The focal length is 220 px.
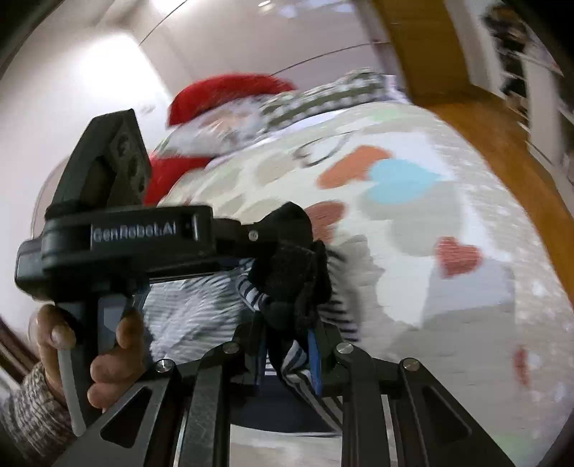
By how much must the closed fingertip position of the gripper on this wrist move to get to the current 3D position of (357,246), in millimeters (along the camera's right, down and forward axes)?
(70, -37, 76)

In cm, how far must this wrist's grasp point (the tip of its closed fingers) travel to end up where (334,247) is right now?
10.8

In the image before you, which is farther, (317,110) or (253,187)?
(317,110)

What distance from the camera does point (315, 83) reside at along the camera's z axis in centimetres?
159.3

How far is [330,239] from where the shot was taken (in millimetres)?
227

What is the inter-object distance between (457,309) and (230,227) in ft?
0.546

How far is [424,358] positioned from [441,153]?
10.27 inches

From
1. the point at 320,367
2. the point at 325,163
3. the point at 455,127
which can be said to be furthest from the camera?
the point at 455,127

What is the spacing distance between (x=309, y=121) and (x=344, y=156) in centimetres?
32.5

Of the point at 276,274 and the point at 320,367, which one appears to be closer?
the point at 320,367

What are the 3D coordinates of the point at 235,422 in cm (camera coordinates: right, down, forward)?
(-3.8, 13.5, 12.8)

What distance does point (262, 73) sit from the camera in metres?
1.600

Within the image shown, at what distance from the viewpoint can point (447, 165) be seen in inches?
8.25

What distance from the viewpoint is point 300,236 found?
0.437ft

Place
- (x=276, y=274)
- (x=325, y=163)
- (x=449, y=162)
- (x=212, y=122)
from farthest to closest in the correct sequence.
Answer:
(x=212, y=122) → (x=325, y=163) → (x=449, y=162) → (x=276, y=274)

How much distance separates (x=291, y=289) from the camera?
4.49 inches

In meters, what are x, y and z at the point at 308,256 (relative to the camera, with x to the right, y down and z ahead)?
(0.013, 0.005, 0.119)

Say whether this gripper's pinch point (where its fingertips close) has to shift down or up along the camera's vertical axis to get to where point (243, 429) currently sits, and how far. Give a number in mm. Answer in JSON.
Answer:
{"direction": "down", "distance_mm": 105}

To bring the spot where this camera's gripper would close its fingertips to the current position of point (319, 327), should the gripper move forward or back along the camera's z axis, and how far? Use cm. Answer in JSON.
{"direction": "back", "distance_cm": 3.1}

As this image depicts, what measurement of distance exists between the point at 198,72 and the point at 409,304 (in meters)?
2.557

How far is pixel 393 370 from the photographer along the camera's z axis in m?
0.068

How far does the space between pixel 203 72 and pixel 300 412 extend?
255.9 centimetres

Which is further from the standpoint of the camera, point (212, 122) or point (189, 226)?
point (212, 122)

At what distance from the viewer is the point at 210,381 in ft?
0.198

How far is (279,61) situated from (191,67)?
93.6 centimetres

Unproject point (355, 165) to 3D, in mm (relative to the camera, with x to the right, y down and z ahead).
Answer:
(103, -118, 292)

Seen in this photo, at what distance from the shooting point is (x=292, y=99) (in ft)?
1.899
